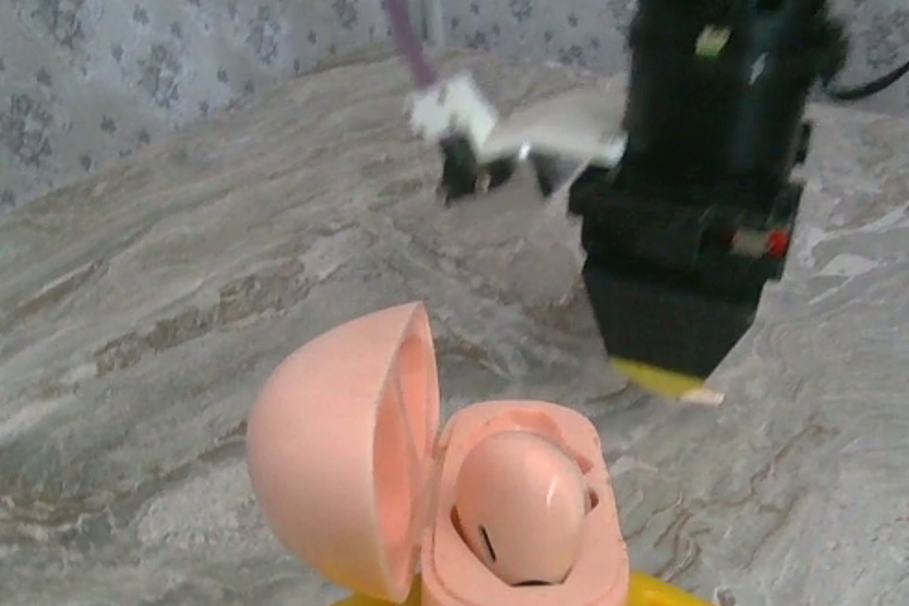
If the smooth pale earbud at (520, 486) is towed to the left on screen, is it being pulled toward the lid?
A) no
B) yes

B)

If the lid were mistakenly moved to exactly where the smooth pale earbud at (520, 486) is, would it shift to the left or right?
A) left
B) right

B)

